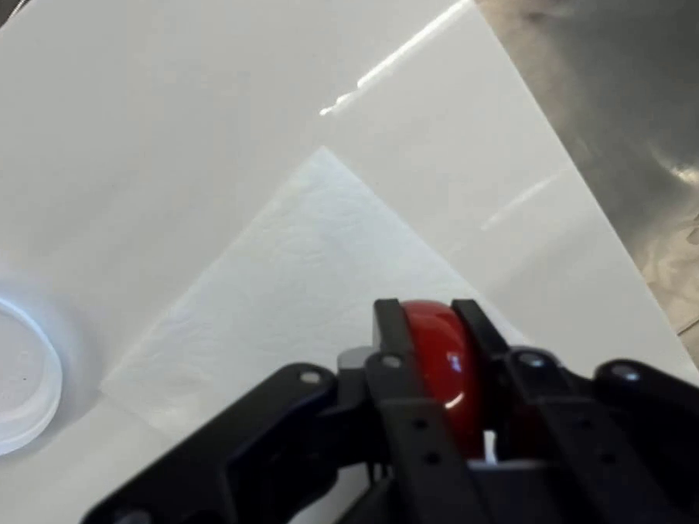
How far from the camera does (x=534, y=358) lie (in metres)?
0.129

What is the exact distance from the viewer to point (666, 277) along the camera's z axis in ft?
1.757

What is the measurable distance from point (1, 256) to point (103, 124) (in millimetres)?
87

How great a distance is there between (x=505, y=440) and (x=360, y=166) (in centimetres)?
18.4

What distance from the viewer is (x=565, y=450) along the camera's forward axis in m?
0.092

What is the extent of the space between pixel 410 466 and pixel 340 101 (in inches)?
8.69

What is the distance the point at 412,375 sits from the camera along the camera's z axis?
12.2cm

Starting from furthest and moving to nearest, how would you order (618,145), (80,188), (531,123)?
(618,145), (531,123), (80,188)

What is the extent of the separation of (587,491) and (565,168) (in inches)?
9.88

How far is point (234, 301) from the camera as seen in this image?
301 mm

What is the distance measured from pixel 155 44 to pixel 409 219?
0.493 ft

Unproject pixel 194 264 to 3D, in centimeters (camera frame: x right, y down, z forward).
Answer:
(-8.1, 0.1, 29.2)

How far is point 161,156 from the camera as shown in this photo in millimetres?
275

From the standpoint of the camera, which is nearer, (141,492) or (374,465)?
(141,492)

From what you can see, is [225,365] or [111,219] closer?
[111,219]

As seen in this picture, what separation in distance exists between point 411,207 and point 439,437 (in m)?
0.213

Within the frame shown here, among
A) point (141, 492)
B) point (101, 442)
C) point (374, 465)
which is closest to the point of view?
point (141, 492)

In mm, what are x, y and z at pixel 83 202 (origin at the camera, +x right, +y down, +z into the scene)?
(-132, -30, 276)

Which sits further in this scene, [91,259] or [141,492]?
[91,259]

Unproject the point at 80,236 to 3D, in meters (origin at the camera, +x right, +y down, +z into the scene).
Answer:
(-0.135, -0.013, 0.280)

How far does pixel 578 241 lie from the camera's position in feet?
1.048

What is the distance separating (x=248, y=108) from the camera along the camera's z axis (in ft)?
0.897

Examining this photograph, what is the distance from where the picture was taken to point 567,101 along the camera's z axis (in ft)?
1.529
